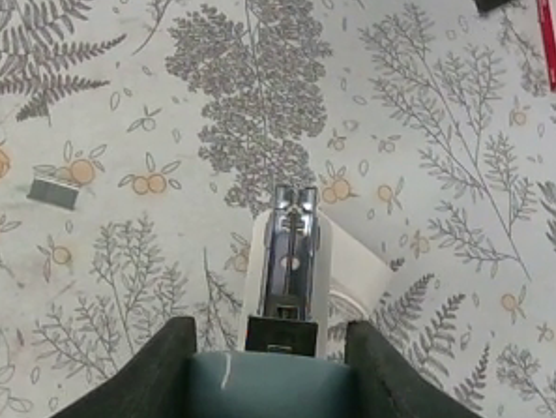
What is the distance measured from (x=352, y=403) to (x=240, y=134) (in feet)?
0.893

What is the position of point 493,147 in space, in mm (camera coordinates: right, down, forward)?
(121, -34, 414)

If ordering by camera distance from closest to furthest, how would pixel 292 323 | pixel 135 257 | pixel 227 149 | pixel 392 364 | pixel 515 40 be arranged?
pixel 392 364 < pixel 292 323 < pixel 135 257 < pixel 227 149 < pixel 515 40

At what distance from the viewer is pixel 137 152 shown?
371 mm

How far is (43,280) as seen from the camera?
34.5cm

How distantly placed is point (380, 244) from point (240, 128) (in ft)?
0.312

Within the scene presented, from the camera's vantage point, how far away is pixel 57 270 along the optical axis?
347mm

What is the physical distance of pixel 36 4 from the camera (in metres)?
0.382

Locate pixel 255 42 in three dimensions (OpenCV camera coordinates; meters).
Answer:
(-0.012, -0.090, 0.402)

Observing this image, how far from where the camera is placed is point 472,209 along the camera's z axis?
0.400 metres

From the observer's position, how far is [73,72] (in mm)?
376

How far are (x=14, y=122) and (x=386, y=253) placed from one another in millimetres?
199

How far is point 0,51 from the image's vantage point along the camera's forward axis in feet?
1.219

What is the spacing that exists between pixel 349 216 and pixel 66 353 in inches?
6.18

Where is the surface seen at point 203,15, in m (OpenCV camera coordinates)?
(-0.040, -0.103, 0.400)

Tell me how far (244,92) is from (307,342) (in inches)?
10.66

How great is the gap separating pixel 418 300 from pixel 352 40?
0.488ft

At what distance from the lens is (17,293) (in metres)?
0.341

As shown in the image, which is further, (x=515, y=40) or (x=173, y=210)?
(x=515, y=40)

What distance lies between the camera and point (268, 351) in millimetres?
136

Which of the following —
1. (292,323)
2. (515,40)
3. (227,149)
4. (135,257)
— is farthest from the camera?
(515,40)

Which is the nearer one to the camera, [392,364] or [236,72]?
[392,364]

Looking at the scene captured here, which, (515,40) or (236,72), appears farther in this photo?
(515,40)
